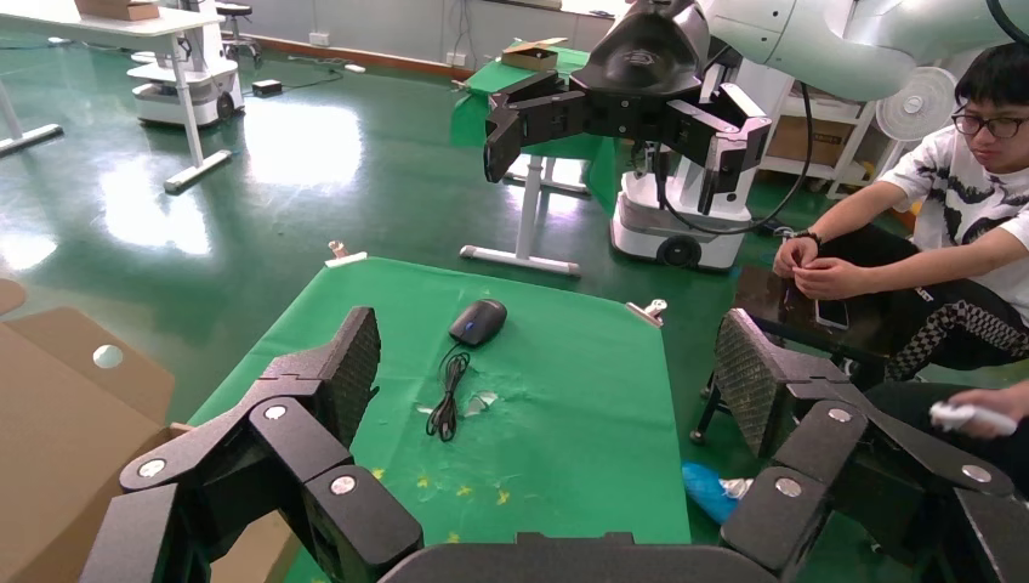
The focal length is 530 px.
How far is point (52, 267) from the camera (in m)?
1.959
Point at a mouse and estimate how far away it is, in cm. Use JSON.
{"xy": [478, 323], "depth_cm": 80.6}
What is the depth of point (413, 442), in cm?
63.7
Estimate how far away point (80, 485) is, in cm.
44.9
